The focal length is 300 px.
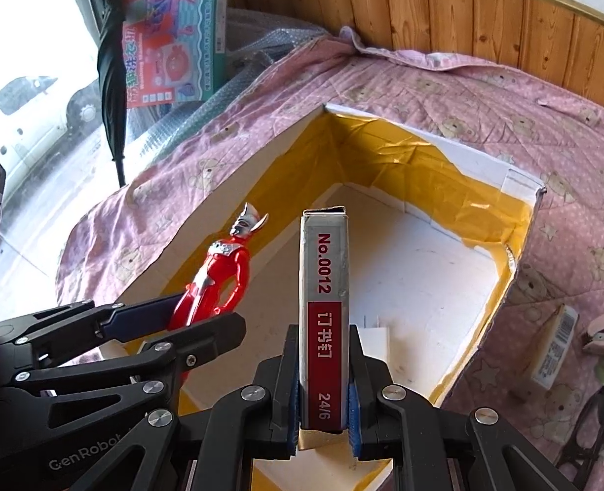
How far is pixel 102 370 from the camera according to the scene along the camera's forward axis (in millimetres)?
82

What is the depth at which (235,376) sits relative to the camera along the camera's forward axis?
274mm

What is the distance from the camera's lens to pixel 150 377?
0.298ft

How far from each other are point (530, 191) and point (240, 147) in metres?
0.398

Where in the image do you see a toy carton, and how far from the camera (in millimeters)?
(169, 27), 530 millimeters

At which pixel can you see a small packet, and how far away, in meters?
(551, 348), 0.166 meters

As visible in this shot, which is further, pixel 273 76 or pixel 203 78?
pixel 203 78

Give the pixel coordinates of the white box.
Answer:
(509, 274)

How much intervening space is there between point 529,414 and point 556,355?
66 millimetres

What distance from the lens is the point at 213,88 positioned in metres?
0.605

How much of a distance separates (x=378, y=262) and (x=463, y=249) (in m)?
0.094

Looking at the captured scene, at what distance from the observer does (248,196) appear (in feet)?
0.915

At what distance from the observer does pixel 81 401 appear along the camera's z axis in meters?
0.065

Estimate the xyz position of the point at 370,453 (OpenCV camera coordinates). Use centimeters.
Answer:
(1.7, 5.3, 6.3)

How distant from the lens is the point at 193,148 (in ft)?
1.710

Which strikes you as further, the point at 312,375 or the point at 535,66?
the point at 535,66

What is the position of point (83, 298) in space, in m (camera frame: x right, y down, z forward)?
(-0.346, 0.079, 0.385)

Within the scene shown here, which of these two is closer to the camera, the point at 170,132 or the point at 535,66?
the point at 535,66

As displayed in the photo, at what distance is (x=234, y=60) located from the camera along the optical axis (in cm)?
60.3

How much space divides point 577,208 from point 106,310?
0.481 metres
